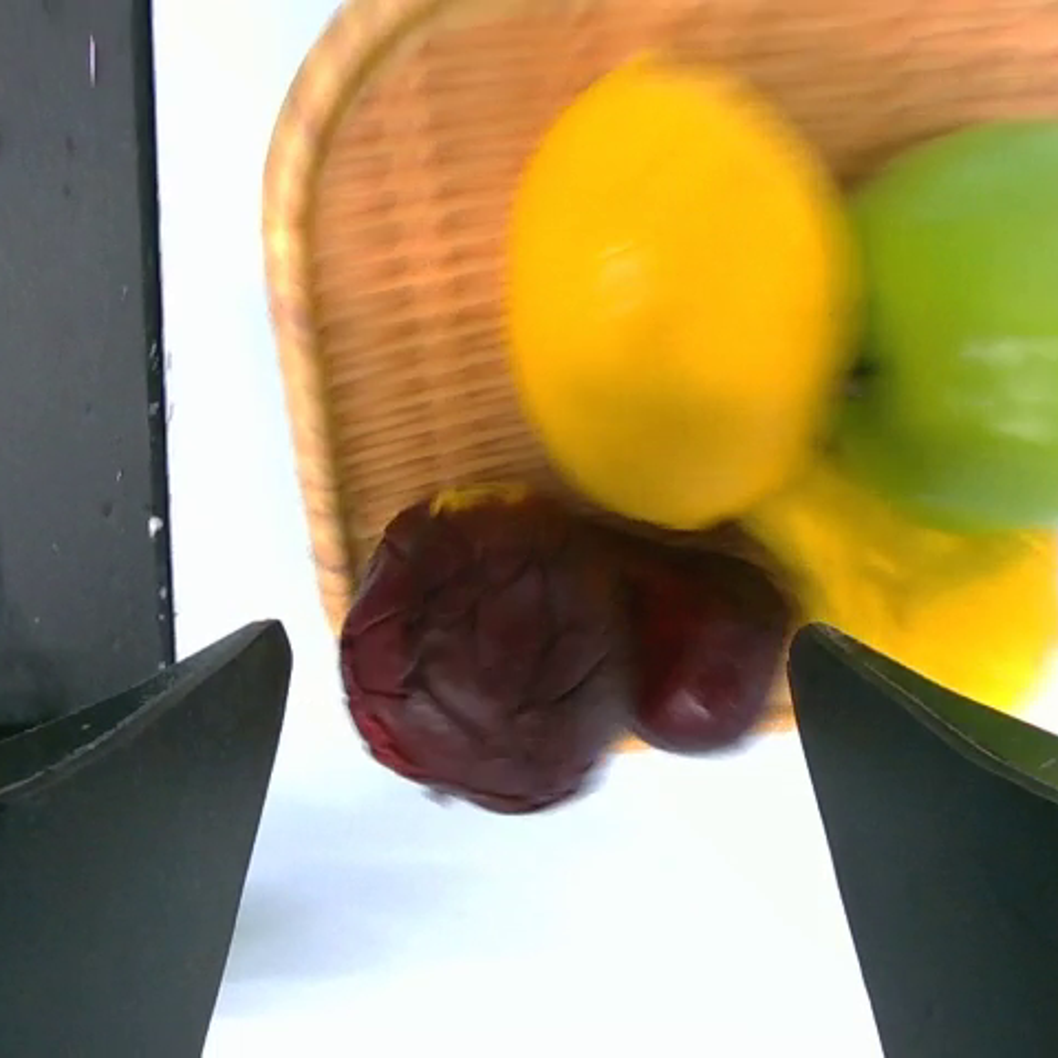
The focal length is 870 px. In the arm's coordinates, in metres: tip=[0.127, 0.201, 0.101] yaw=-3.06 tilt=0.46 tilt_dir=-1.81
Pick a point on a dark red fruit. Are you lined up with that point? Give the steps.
Dark red fruit: at (483, 638)
Spot straight below the gripper: (527, 590)
Offset right in the image ≈ -0.009 m
Offset up in the image ≈ -0.008 m
Image right, in the arm's axes = (cos(yaw), sin(yaw)) = (cos(-3.06), sin(-3.06)) = (-0.997, -0.082)
Image up, in the arm's axes = (-sin(yaw), cos(yaw)) = (0.082, -0.997)
Move = offset right * image right + offset up * image up = -0.009 * (-0.997, -0.082) + (-0.008) * (0.082, -0.997) = (0.008, 0.009) m
New position = tip + move = (0.127, 0.201) + (0.008, 0.009) = (0.135, 0.210) m
Distance to move = sqrt(0.008^2 + 0.009^2) = 0.012 m
Lined up (within 0.02 m)? 0.012 < 0.02, so yes
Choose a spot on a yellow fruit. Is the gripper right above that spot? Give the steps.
Yellow fruit: at (679, 281)
Spot straight below the gripper: (527, 590)
Offset right in the image ≈ 0.025 m
Offset up in the image ≈ 0.056 m
Image right, in the arm's axes = (cos(yaw), sin(yaw)) = (cos(-3.06), sin(-3.06)) = (-0.997, -0.082)
Image up, in the arm's axes = (-sin(yaw), cos(yaw)) = (0.082, -0.997)
Move = offset right * image right + offset up * image up = 0.025 * (-0.997, -0.082) + 0.056 * (0.082, -0.997) = (-0.020, -0.058) m
New position = tip + move = (0.127, 0.201) + (-0.020, -0.058) = (0.107, 0.143) m
Distance to move = sqrt((-0.020)^2 + (-0.058)^2) = 0.061 m
Lined up (within 0.02 m)? 0.061 >= 0.02, so no
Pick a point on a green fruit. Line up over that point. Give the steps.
Green fruit: at (1052, 320)
Spot straight below the gripper: (527, 590)
Offset right in the image ≈ 0.081 m
Offset up in the image ≈ 0.052 m
Image right, in the arm's axes = (cos(yaw), sin(yaw)) = (cos(-3.06), sin(-3.06)) = (-0.997, -0.082)
Image up, in the arm's axes = (-sin(yaw), cos(yaw)) = (0.082, -0.997)
Move = offset right * image right + offset up * image up = 0.081 * (-0.997, -0.082) + 0.052 * (0.082, -0.997) = (-0.076, -0.058) m
New position = tip + move = (0.127, 0.201) + (-0.076, -0.058) = (0.051, 0.143) m
Distance to move = sqrt((-0.076)^2 + (-0.058)^2) = 0.096 m
Lined up before moving (within 0.02 m)? 0.096 >= 0.02, so no
